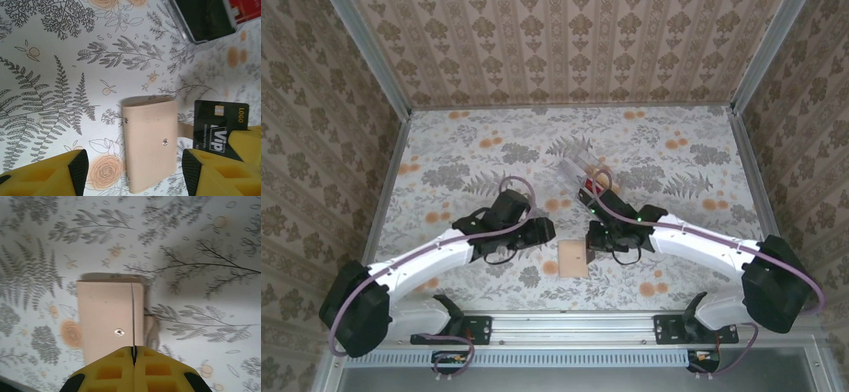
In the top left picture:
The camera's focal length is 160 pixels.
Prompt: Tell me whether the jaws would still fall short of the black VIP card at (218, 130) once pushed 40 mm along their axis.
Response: yes

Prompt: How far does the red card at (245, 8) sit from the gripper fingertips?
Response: 210 mm

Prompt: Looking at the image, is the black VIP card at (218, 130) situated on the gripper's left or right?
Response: right

